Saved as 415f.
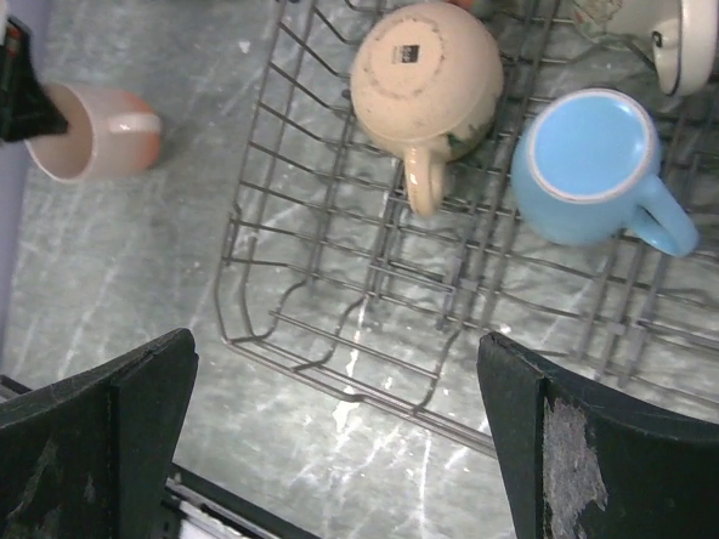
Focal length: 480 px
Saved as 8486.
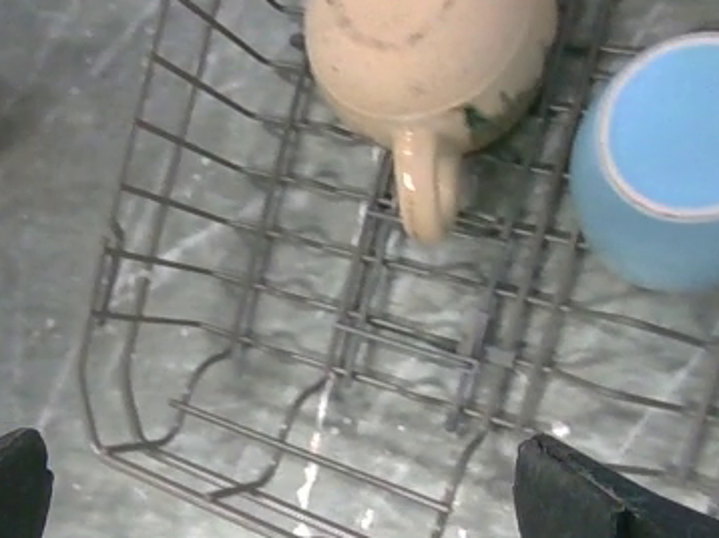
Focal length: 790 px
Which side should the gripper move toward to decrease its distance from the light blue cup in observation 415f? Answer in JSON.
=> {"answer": "right"}
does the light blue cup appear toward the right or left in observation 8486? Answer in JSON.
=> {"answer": "right"}
